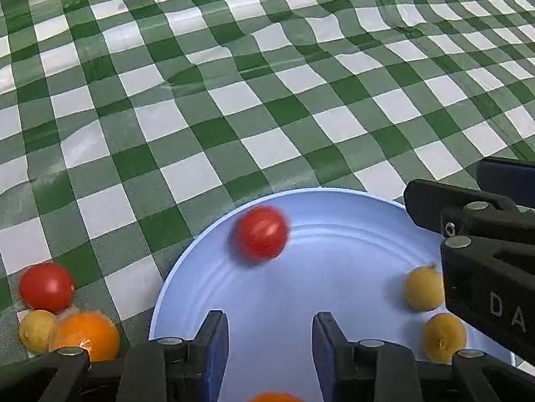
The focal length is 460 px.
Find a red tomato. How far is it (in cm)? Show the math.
Position in the image: (260, 233)
Edge pixels: (262, 206), (262, 260)
Apparent span = 260 - 206 = 54 px
Actual span ≈ 3.0 cm
Depth = focal length · actual span / apparent span = 460 · 3.0 / 54 = 25.6 cm
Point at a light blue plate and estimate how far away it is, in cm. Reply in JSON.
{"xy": [344, 245], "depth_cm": 28.0}
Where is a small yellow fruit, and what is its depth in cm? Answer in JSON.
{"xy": [38, 332], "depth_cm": 21.8}
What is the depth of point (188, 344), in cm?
11.3
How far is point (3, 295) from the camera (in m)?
0.244
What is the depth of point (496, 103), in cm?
39.1
